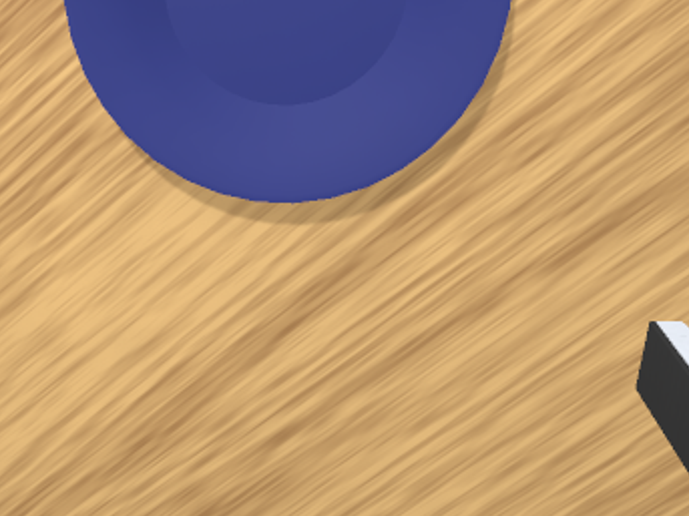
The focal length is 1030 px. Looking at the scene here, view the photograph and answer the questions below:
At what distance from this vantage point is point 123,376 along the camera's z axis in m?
0.456

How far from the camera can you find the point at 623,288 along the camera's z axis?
0.438 metres

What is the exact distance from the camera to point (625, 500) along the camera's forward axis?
46.5 centimetres

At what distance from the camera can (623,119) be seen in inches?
16.52

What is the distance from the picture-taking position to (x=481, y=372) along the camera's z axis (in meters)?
0.450
